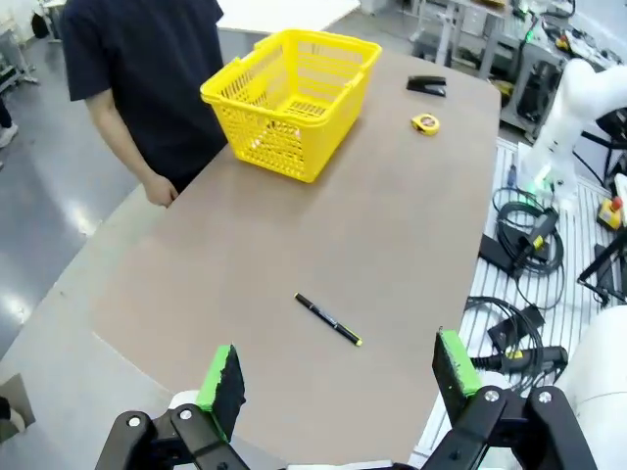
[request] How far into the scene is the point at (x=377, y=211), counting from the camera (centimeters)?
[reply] 68.9 cm
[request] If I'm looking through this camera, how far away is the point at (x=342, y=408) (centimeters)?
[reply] 48.0 cm
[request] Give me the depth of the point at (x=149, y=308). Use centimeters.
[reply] 56.5 cm
